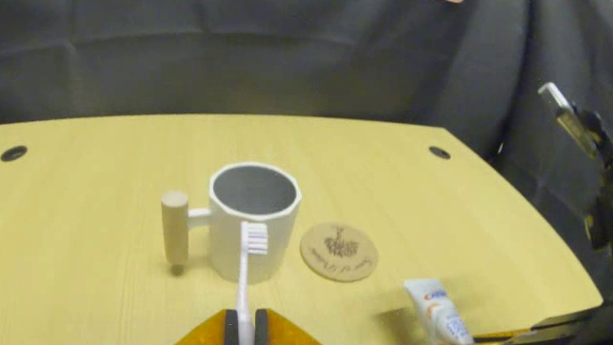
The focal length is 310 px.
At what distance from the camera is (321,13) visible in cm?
61.9

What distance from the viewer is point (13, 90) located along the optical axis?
449 mm

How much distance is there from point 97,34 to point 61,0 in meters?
0.16

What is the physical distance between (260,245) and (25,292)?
27.4 cm

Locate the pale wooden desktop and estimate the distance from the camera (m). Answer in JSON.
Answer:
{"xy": [28, 285], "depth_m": 0.193}

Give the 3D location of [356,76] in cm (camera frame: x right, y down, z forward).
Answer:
(13.4, -27.0, 71.9)

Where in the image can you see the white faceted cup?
(251,223)

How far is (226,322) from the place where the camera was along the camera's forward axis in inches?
4.19

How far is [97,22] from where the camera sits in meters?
0.48

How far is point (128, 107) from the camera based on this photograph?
597mm

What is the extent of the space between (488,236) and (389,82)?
19.88 inches

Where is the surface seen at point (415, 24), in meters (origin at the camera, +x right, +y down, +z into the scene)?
(0.316, -0.442, 0.682)

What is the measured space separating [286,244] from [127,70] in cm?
58.0

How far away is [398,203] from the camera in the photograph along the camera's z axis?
1.520 ft

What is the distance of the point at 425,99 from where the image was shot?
81.5cm

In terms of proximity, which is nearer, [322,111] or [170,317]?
[170,317]

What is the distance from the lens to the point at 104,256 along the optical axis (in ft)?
0.86

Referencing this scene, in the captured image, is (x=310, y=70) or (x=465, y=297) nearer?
(x=465, y=297)

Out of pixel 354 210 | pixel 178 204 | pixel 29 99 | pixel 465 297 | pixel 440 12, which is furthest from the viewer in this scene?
pixel 440 12
